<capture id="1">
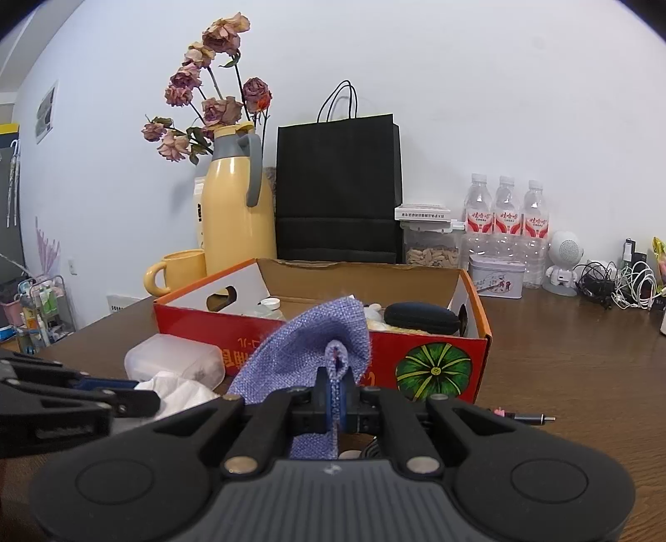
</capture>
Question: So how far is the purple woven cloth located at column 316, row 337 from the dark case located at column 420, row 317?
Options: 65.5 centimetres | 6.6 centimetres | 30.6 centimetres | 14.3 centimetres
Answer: 14.3 centimetres

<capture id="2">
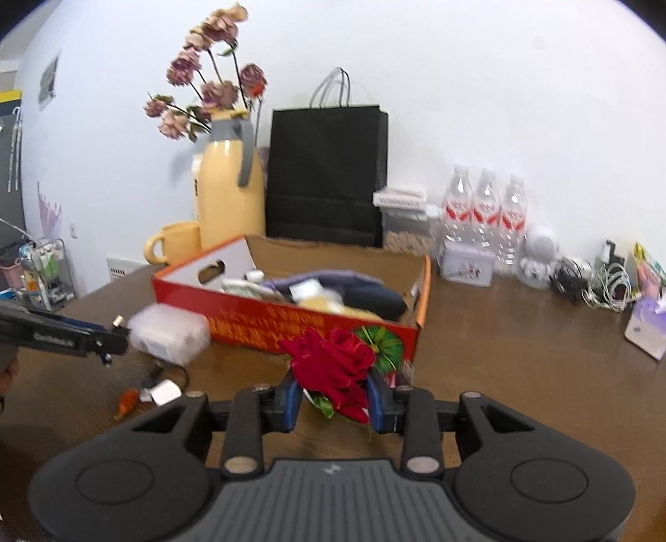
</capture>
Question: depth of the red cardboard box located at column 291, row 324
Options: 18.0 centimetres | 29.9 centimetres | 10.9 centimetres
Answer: 29.9 centimetres

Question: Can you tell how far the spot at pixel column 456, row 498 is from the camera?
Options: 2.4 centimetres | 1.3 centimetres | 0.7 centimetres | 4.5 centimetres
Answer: 4.5 centimetres

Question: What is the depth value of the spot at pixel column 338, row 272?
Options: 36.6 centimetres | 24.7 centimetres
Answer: 36.6 centimetres

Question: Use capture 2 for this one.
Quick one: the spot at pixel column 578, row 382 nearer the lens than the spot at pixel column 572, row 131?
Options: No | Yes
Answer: Yes

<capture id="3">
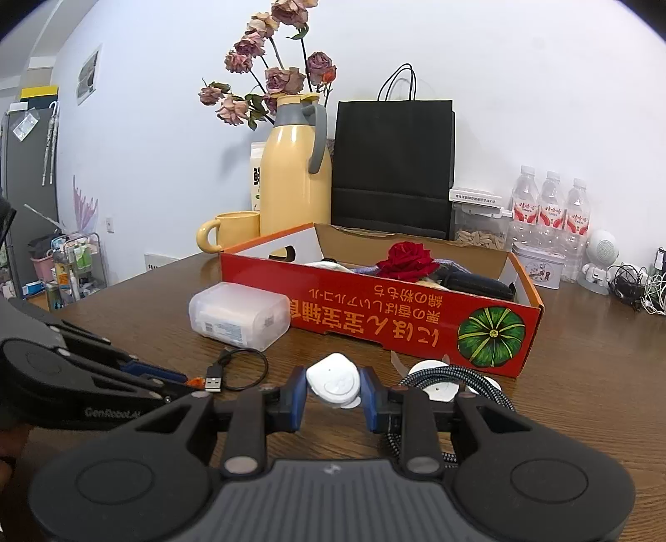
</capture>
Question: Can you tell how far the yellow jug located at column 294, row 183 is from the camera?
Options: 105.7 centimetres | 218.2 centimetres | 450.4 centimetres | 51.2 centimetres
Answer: 51.2 centimetres

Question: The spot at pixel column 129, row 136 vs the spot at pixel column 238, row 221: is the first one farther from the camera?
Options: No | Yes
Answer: Yes

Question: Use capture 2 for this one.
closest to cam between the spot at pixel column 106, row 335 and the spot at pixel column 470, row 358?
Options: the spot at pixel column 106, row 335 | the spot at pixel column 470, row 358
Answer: the spot at pixel column 106, row 335

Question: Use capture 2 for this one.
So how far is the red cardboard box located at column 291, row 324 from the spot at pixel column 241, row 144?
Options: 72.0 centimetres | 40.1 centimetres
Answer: 40.1 centimetres

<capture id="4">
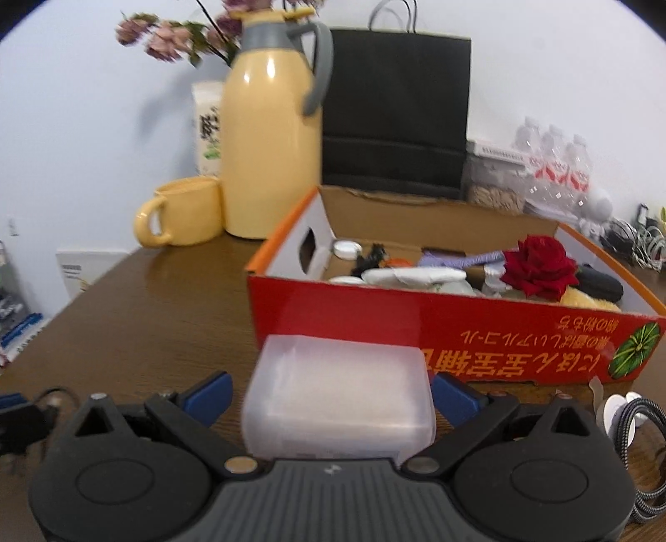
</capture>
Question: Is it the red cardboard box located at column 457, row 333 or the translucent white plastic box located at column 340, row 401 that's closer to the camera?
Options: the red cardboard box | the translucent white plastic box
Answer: the translucent white plastic box

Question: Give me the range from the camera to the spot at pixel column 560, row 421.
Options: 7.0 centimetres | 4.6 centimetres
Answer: 7.0 centimetres

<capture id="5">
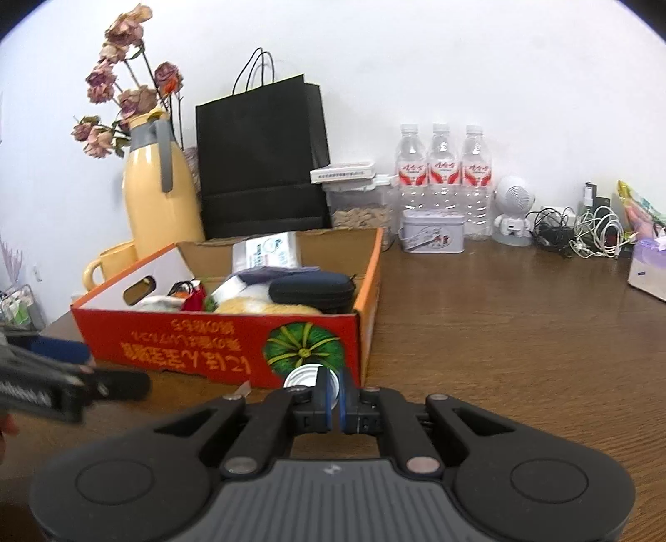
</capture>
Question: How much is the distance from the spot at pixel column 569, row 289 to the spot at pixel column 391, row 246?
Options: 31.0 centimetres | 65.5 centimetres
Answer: 31.0 centimetres

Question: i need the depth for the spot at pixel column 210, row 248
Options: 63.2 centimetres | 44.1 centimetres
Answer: 44.1 centimetres

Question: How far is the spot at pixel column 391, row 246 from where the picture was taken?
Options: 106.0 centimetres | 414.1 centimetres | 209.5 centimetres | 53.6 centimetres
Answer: 53.6 centimetres

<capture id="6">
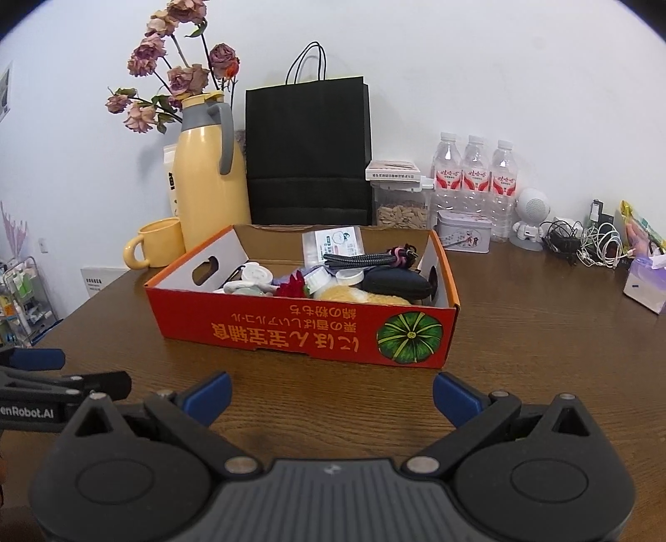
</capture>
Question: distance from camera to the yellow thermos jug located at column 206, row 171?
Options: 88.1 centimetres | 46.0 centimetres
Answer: 46.0 centimetres

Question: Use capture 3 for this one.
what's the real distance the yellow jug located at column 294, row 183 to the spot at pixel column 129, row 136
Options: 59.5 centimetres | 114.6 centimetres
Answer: 114.6 centimetres

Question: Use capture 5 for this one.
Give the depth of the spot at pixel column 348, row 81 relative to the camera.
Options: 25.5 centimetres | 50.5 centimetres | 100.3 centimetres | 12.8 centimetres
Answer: 50.5 centimetres

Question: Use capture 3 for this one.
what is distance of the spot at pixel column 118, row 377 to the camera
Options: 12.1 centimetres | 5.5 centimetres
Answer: 12.1 centimetres

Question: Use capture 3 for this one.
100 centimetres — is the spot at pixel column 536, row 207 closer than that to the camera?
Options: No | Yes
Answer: Yes

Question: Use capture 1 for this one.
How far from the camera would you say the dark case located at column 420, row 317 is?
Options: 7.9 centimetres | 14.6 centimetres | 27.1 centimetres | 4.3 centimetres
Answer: 27.1 centimetres

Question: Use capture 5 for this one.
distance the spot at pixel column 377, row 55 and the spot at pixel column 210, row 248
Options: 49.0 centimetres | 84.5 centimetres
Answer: 49.0 centimetres

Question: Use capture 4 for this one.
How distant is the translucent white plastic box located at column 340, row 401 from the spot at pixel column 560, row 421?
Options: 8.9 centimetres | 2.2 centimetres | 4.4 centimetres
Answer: 8.9 centimetres

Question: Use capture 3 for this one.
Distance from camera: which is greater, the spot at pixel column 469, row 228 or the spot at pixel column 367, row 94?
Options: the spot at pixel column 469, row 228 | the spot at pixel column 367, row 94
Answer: the spot at pixel column 367, row 94

